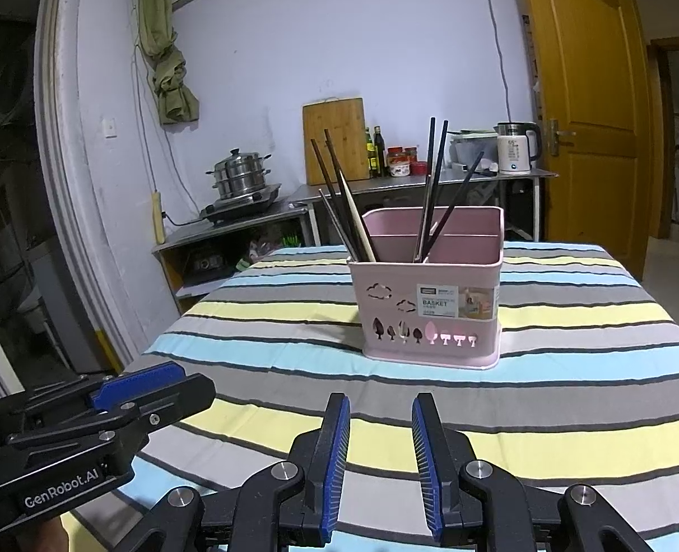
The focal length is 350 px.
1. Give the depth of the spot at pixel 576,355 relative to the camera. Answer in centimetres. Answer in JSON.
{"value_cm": 28.0}
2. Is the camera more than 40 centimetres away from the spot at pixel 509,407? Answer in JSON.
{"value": false}
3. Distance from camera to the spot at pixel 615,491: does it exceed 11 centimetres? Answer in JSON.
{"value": true}
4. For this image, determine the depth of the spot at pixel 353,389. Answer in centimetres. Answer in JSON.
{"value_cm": 31.8}
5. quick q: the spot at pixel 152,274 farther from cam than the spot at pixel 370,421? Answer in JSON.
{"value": true}
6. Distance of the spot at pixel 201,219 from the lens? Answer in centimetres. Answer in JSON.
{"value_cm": 164.2}
